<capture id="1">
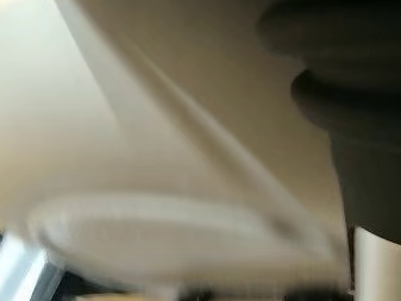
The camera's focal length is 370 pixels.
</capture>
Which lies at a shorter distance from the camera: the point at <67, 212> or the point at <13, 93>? The point at <13, 93>
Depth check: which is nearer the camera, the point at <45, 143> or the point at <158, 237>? The point at <45, 143>
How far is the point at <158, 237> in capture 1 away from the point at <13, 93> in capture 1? Roughly 0.084 m
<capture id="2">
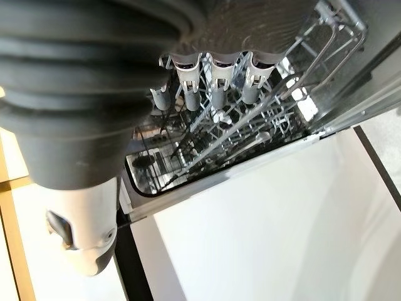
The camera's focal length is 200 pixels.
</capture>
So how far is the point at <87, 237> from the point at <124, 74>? Roughly 0.065 m
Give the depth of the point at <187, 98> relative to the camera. Roughly 0.194 m
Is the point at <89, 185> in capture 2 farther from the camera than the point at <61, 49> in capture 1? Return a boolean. False
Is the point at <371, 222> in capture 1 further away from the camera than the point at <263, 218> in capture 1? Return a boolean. False
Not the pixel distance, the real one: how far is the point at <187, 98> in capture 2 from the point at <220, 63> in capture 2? Roughly 0.058 m
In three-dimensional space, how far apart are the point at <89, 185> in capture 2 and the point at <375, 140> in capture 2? Roughly 0.896 m
